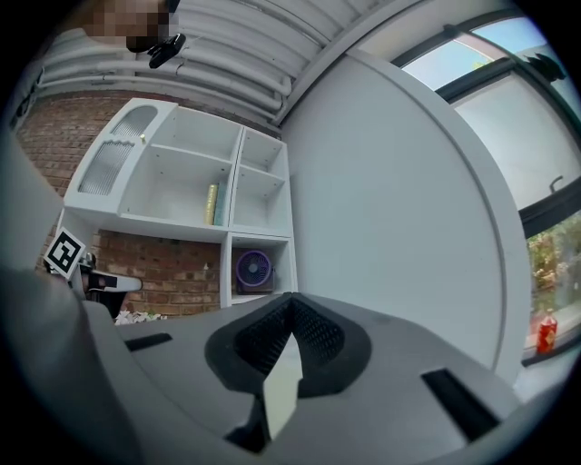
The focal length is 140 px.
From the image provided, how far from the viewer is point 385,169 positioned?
47.3 cm

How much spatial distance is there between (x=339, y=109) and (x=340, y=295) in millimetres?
1090

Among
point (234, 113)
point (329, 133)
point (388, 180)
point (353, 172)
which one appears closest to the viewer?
point (388, 180)

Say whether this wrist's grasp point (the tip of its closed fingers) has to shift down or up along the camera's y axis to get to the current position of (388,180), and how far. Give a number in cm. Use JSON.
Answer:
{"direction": "up", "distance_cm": 24.9}

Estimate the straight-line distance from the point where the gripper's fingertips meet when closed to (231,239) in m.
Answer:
0.47

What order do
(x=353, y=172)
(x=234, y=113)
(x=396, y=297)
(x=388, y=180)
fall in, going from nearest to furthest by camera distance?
1. (x=396, y=297)
2. (x=388, y=180)
3. (x=353, y=172)
4. (x=234, y=113)

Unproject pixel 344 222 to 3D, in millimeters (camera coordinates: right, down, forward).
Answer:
(247, -35, 612)

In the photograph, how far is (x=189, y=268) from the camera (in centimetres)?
60.3

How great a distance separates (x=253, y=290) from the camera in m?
0.53

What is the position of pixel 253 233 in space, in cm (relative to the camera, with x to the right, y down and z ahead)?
(-15.1, 1.7, 54.0)

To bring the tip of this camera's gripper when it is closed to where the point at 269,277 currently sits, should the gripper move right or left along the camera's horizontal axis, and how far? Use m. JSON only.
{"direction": "left", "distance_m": 0.083}

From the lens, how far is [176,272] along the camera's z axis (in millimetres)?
560

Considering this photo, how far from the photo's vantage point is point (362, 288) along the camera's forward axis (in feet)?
1.61

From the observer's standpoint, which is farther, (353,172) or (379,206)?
(353,172)

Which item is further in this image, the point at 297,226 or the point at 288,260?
the point at 297,226

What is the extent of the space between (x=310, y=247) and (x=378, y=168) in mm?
520

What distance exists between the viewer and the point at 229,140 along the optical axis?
28.94 inches

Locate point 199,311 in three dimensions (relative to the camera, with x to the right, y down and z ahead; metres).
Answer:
(-0.474, 0.420, 0.567)

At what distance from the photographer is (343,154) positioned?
0.65 m

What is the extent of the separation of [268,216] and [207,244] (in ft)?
1.28

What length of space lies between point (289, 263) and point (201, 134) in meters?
0.91

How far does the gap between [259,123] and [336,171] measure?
1183 millimetres

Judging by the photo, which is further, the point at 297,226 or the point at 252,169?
the point at 297,226

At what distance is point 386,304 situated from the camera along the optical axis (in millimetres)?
405

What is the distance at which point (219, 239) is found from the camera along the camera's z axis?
58.7 centimetres

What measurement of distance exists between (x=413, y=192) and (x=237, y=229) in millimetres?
663

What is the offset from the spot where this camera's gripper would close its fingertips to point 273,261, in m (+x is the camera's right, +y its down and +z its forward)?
(-0.085, 0.112, 0.596)
